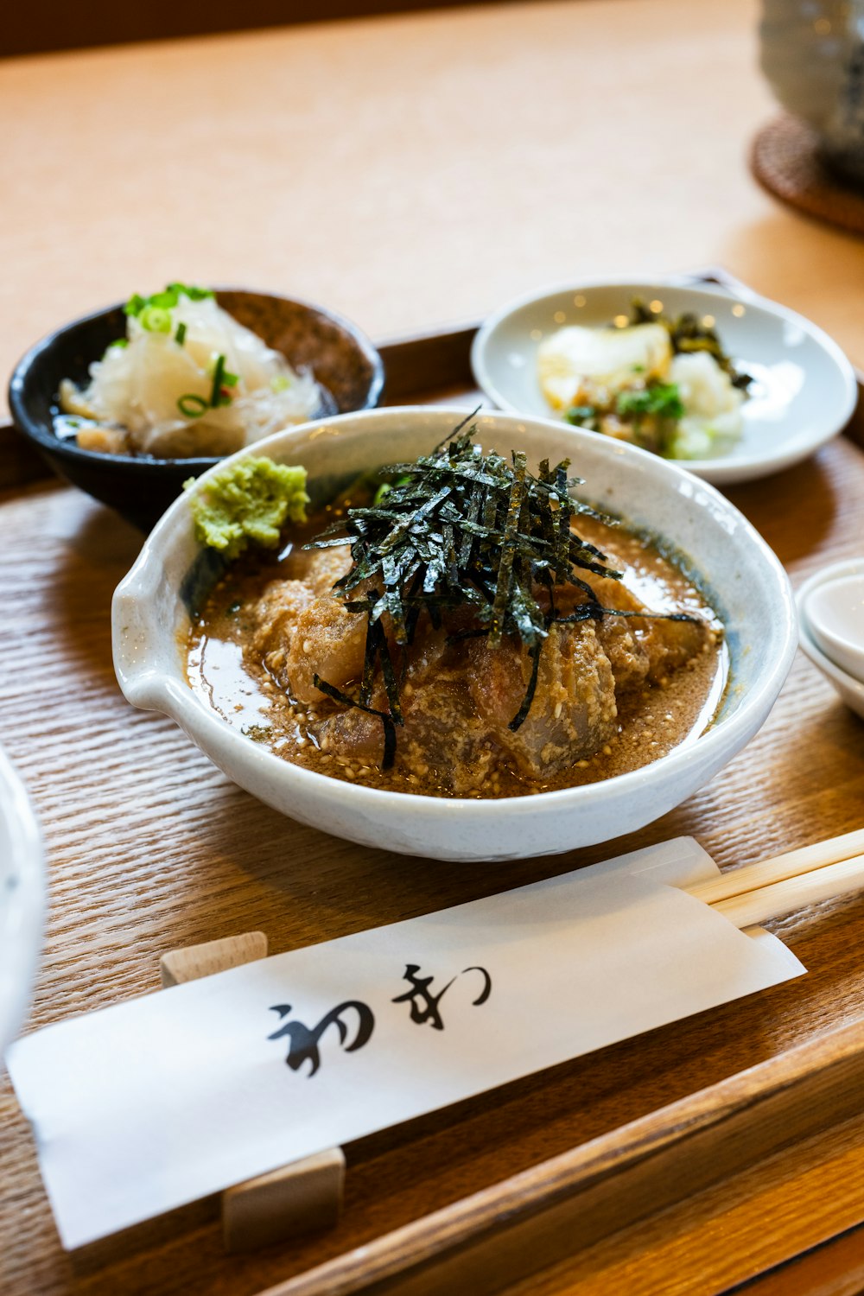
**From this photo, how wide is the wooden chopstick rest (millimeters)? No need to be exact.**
~22 mm.

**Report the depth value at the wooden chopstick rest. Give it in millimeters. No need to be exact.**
~286 mm.

